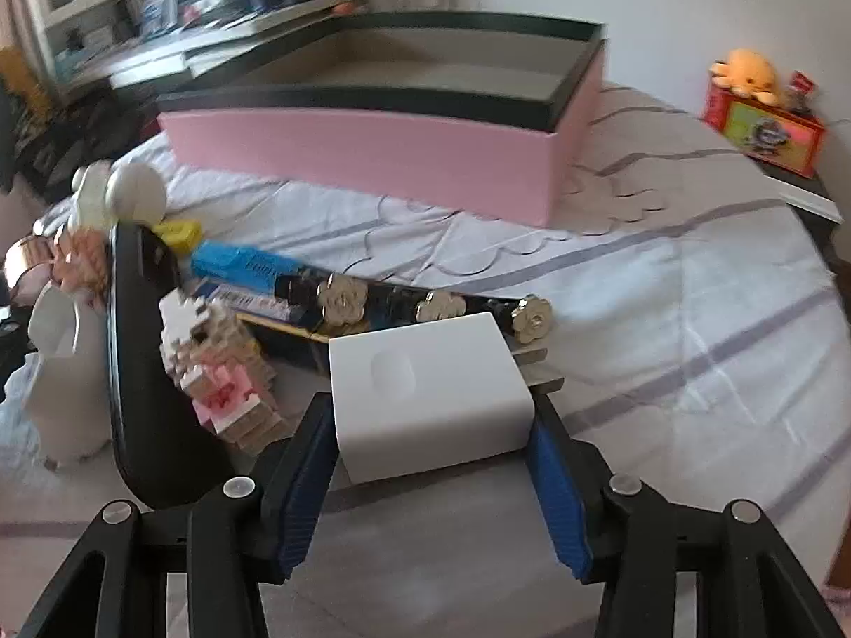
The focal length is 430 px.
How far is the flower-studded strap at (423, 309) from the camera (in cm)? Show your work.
Physical size: about 9.2 cm
Opposite edges: (275, 291), (551, 326)
Apparent size = sqrt((551 - 275)^2 + (326 - 291)^2) = 278 px
Distance = focal length * physical size / apparent size = 430 * 9.2 / 278 = 14.2 cm
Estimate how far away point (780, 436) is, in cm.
10.3
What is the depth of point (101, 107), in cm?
153.5
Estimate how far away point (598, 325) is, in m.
0.146
